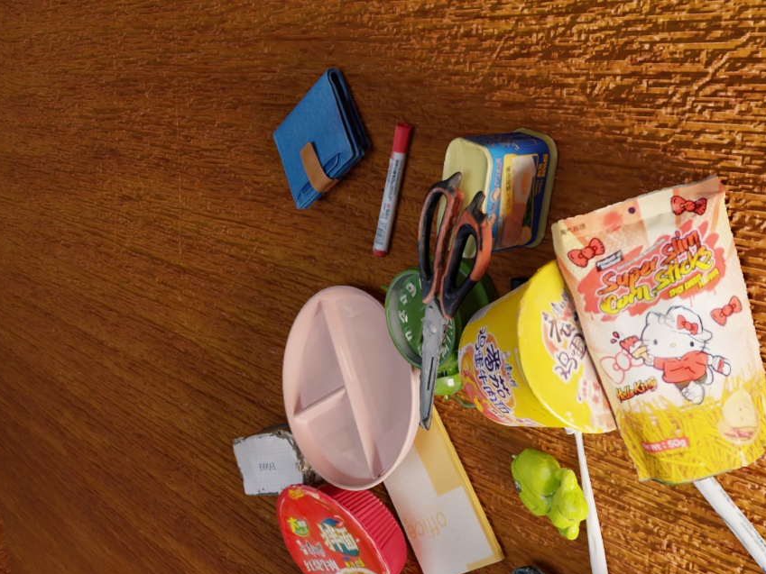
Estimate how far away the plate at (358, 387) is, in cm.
93.4
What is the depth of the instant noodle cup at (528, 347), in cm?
67.4
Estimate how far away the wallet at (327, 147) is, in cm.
90.7
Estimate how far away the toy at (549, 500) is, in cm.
76.3
